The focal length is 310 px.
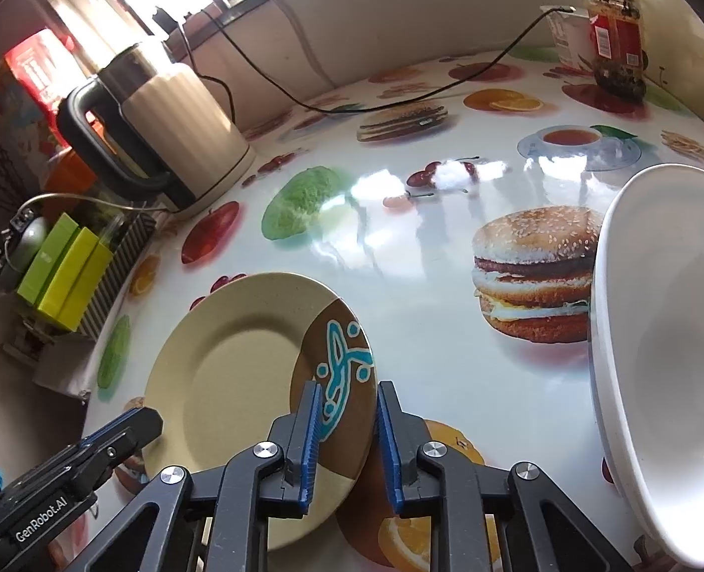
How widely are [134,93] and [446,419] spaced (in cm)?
40.0

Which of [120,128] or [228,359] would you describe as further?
[120,128]

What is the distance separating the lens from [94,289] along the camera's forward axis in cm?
35.0

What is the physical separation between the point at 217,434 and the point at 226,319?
0.066 m

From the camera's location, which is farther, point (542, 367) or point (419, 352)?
point (419, 352)

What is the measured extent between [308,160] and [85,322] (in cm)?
36.4

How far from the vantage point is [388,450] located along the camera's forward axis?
7.8 centimetres

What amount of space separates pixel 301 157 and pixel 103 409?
0.343 metres

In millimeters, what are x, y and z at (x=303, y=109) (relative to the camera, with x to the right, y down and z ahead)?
(-75, -280, 424)

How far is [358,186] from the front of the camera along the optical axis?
8.95 inches

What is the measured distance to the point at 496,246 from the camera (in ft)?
0.491

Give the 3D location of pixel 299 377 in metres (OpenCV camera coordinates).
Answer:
(-0.024, 0.042, 0.136)

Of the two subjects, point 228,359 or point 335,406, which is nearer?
point 335,406

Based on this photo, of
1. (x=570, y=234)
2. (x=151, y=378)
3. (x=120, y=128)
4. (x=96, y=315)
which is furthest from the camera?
(x=96, y=315)

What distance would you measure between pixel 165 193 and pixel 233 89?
0.853 ft

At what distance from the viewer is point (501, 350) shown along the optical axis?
119 mm

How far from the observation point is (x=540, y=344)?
11.3 cm

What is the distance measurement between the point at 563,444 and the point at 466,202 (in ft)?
0.471

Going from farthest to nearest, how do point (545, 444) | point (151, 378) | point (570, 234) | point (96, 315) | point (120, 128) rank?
point (96, 315) → point (120, 128) → point (151, 378) → point (570, 234) → point (545, 444)

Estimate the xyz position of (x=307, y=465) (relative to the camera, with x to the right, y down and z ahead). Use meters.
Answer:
(-0.012, 0.047, 0.069)

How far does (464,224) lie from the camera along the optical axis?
0.167 meters

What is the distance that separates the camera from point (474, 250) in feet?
0.504

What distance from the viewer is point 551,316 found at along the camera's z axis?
11.7 cm
